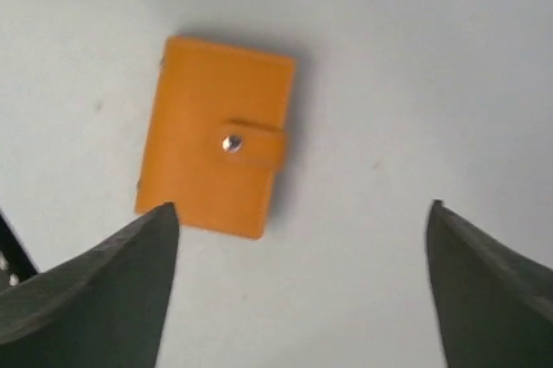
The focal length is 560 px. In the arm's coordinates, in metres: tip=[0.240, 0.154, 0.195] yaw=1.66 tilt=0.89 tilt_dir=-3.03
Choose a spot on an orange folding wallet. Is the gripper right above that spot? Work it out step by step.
Orange folding wallet: at (215, 140)
Where the gripper would land: (310, 181)
Gap right in the image ≈ -0.052 m
Gap up in the image ≈ 0.024 m
Image right, in the arm's axes = (cos(yaw), sin(yaw)) = (cos(1.66), sin(1.66)) = (-0.089, 0.996)
Image up, in the arm's axes = (-sin(yaw), cos(yaw)) = (-0.996, -0.089)
Move = gap right * image right + gap up * image up = -0.052 * (-0.089, 0.996) + 0.024 * (-0.996, -0.089) = (-0.019, -0.054) m
Target = tip + move = (0.240, 0.154) + (-0.019, -0.054) = (0.221, 0.100) m
Length of the move = sqrt((-0.019)^2 + (-0.054)^2) = 0.057 m
Lined up (within 0.02 m)? 0.057 >= 0.02, so no
